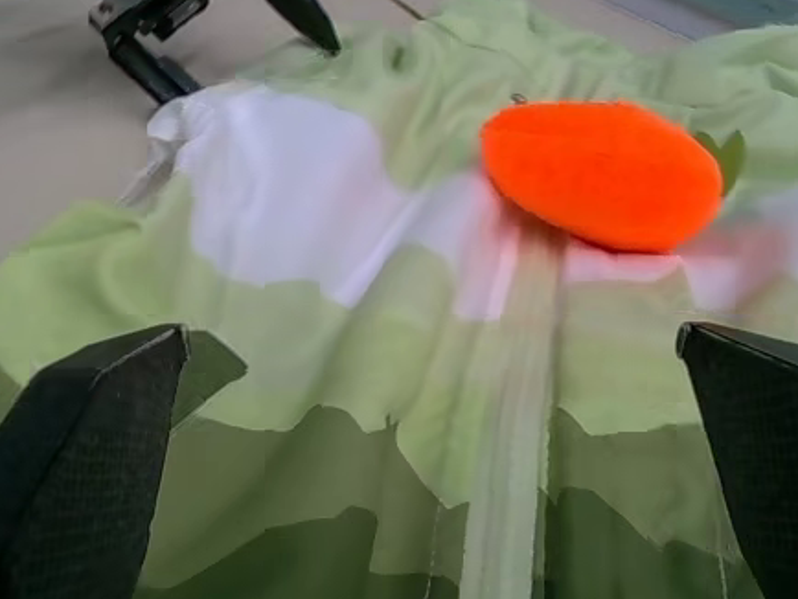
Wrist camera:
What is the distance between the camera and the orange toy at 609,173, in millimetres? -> 254 millimetres
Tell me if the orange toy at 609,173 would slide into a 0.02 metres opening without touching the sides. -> no
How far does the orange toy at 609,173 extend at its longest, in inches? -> 3 inches
